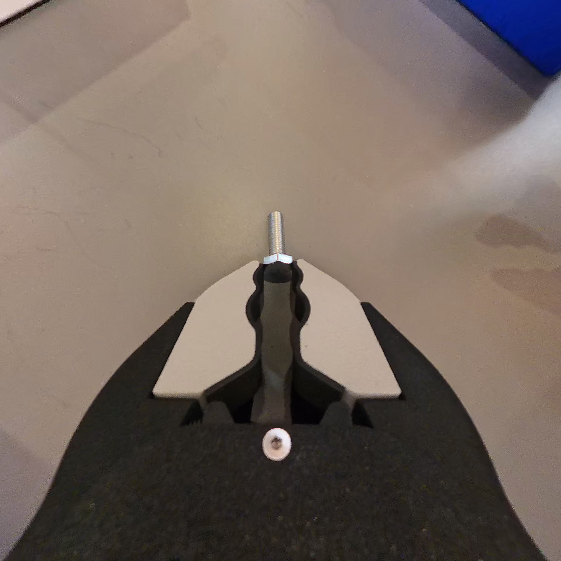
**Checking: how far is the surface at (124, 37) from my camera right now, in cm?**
Around 16.3 centimetres

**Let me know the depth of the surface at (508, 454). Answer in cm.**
Around 14.6 centimetres

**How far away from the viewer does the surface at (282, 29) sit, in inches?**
Around 7.2 inches

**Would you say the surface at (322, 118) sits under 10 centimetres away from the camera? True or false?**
False

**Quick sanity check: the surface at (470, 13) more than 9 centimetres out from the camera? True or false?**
True

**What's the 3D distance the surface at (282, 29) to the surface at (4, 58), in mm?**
Around 188 millimetres

